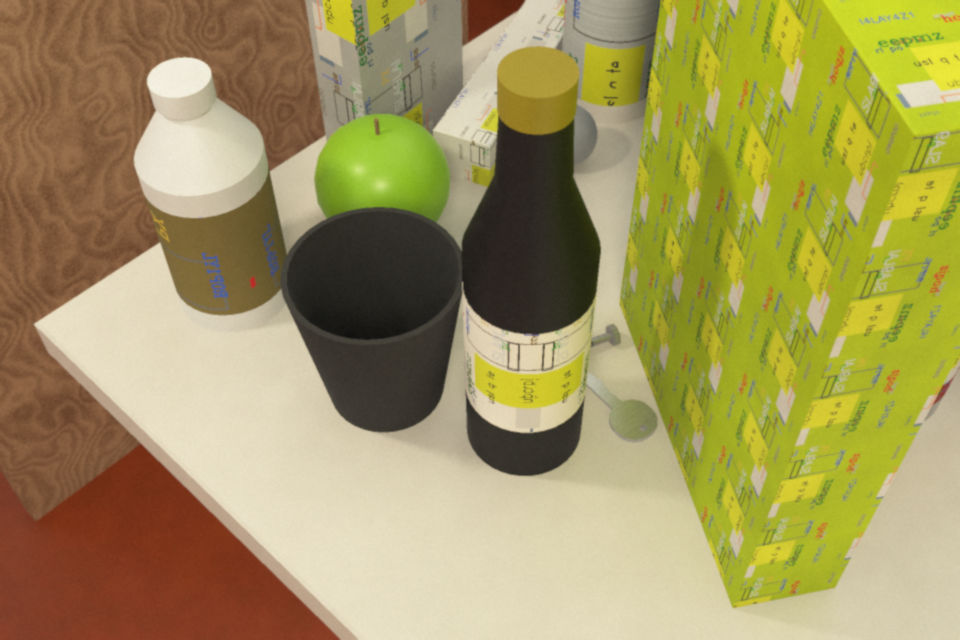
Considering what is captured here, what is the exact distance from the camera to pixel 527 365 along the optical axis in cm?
49.3

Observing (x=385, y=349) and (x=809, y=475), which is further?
(x=385, y=349)

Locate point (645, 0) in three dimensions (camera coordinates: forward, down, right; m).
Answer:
(0.666, -0.191, 0.099)

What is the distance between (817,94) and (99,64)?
82.2 cm

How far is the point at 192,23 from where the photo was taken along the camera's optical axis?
3.505 feet

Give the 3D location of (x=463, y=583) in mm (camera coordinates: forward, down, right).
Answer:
(528, 125, -8)

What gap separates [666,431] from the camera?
1.909ft

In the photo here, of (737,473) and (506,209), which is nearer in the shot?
(506,209)

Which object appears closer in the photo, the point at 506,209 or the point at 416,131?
the point at 506,209

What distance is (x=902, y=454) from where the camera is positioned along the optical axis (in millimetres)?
434

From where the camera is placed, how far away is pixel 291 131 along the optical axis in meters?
1.257

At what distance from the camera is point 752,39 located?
39.0 centimetres

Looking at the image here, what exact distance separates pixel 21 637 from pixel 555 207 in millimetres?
1007

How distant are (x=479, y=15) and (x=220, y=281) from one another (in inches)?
55.85

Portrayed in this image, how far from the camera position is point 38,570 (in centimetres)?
125.5

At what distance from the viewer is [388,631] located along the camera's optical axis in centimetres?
51.3

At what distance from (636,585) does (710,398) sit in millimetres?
99
